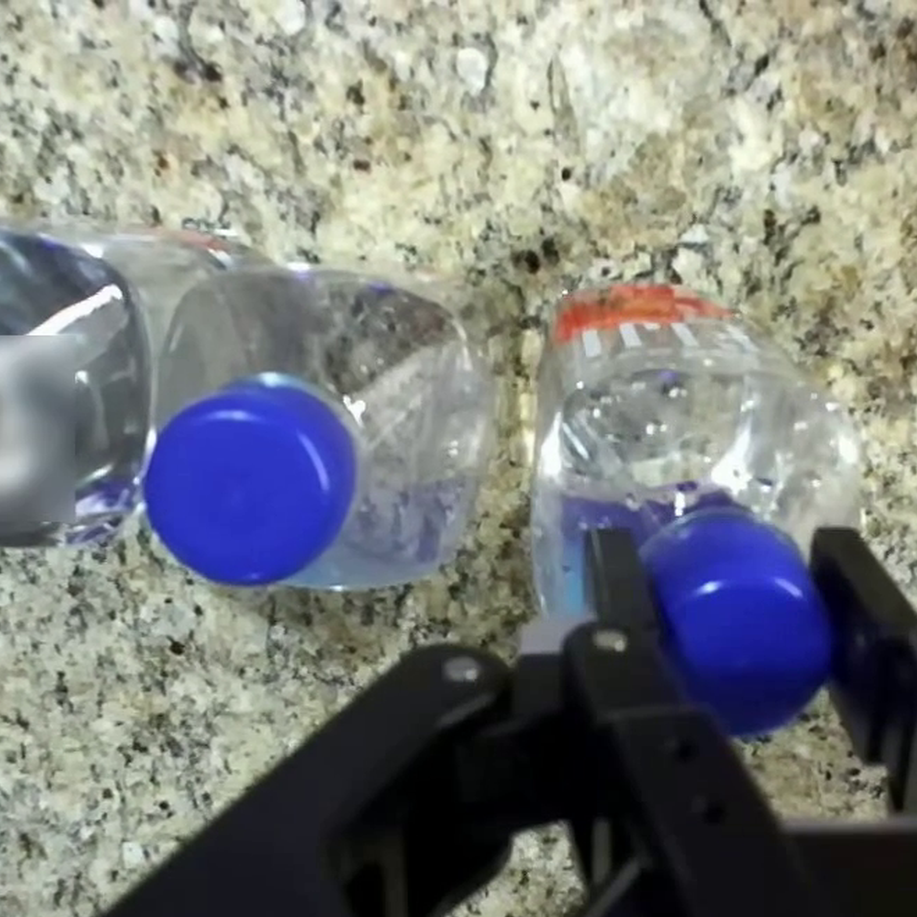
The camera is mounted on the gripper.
Query: Let me know the depth of the blue cap near column 253, row 457. A rough figure will do. Spell it out.
Result: one hundred forty-eight millimetres
Query: The blue cap near column 253, row 457 less wide than 40 millimetres? Answer yes or no.
Result: yes
